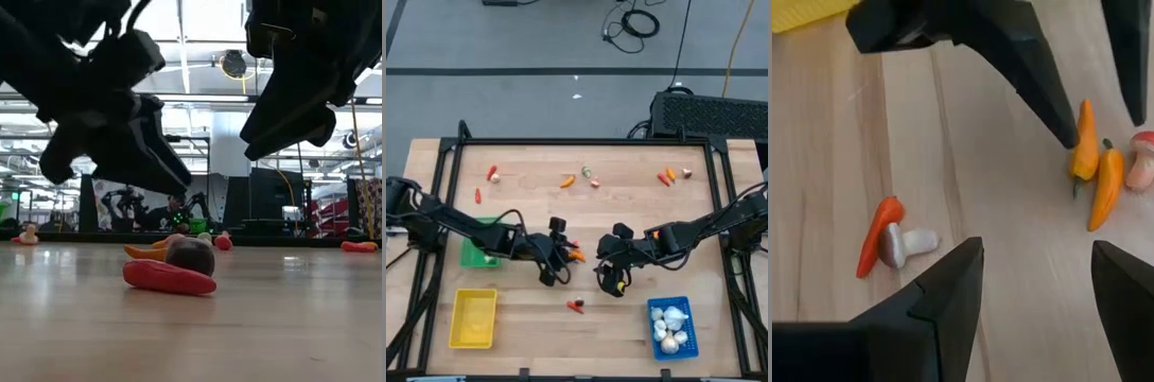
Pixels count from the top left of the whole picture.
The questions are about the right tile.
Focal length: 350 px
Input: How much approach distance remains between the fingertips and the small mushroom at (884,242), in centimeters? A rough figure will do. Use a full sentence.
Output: The small mushroom at (884,242) lies ahead of the gripper tips, along the gripper axis, by 10cm.
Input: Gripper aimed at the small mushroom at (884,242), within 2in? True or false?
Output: false
